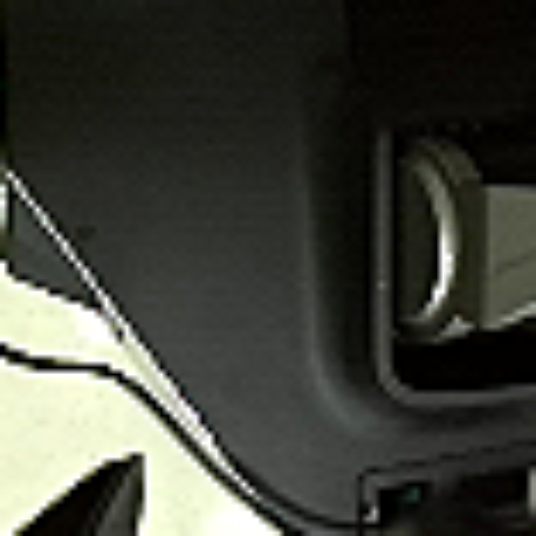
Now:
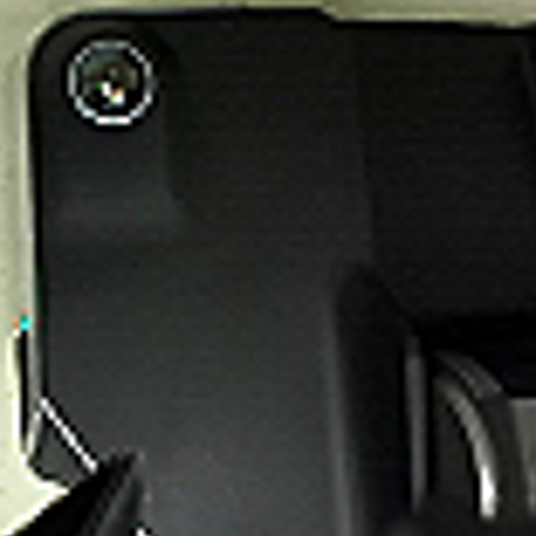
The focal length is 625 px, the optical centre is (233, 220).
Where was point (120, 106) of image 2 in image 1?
out of view
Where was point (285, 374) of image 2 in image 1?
[253, 160]
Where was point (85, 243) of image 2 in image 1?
[47, 21]
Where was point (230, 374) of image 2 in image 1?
[198, 158]
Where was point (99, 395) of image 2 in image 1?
[65, 176]
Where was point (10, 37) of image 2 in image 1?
out of view
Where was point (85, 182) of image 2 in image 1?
out of view
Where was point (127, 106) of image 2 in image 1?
out of view
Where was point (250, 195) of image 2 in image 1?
out of view
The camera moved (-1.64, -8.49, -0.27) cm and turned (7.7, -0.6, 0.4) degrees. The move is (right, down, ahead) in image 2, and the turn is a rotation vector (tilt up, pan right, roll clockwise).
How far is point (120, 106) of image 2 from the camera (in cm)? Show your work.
Match in image 1: out of view, so can't triangulate
Depth by eye: about 40.8 cm
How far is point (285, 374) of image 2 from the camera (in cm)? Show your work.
Match in image 1: (253, 160)
Lens distortion: small
Without the rotation = (253, 160) rotated by (-7.7, 0.6, -0.4) degrees = (259, 244)
Parallax in y = 244 - 374 = -130 px
Pixels from centre = 244 - 220 = 24 px
Depth = (focal length * move down - pixels from centre * move ahead) / parallax = (625 * (-8.49) - 24 * (-0.27)) / (-130) = (-5306.25 - (-6.48)) / (-130) = -5299.77 / (-130) = 40.8 cm
